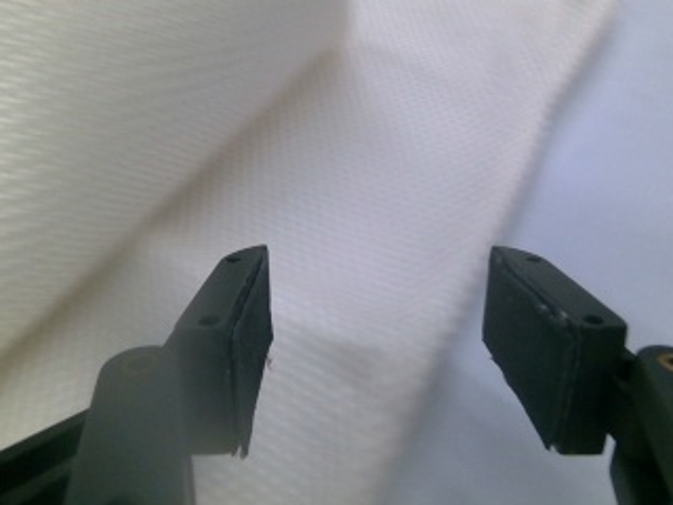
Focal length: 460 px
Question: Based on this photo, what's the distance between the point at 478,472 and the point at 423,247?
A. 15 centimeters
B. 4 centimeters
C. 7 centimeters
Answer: C

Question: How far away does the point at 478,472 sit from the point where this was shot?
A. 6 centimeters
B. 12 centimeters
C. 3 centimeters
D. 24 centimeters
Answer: B

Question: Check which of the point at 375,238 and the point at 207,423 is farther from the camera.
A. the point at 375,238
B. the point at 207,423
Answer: A

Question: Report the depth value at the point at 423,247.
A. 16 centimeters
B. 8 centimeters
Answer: A

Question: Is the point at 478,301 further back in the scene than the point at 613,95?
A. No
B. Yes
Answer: A

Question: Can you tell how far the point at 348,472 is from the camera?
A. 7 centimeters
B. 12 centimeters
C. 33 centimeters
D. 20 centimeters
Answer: B

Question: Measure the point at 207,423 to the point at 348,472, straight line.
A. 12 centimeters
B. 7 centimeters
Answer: B

